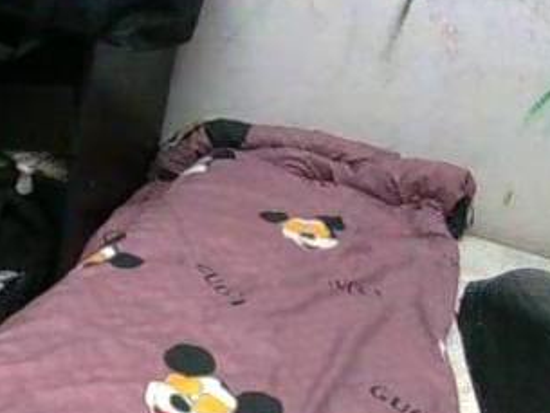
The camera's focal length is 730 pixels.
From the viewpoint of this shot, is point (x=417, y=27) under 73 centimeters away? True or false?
False
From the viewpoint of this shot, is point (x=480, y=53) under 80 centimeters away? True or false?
False
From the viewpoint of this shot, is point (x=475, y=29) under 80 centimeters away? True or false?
False
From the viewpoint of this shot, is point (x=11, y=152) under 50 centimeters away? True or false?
False
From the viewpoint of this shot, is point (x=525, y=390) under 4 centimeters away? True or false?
False
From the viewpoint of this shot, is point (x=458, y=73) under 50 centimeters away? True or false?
False
